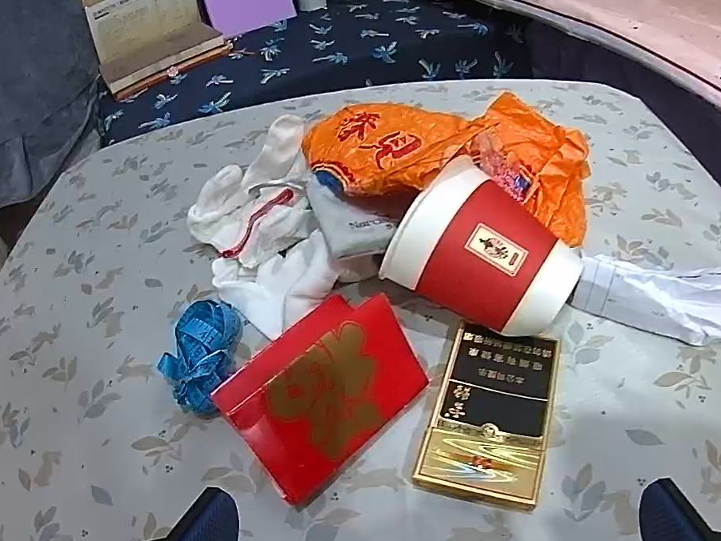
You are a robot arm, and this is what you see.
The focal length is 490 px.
> Width of the red packet greater than 5 cm?
Yep.
> Looking at the picture, what's the actual width of the black-gold box (cm)?
~5.4 cm.
> Estimate how far from the lens the red packet is. (in cm)
~21.2 cm.
> How far away does the black-gold box sit from the point where this was shot (cm)?
~22.0 cm.
